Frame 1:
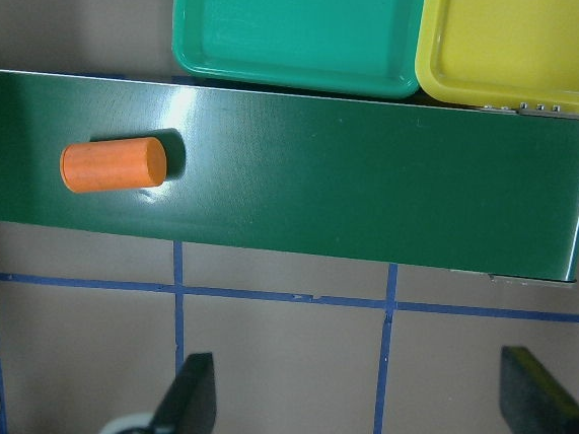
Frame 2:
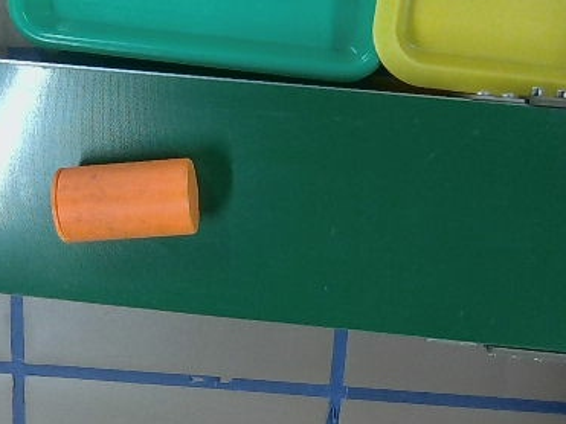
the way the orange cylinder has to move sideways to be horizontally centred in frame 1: right.
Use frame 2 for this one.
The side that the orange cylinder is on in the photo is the left.
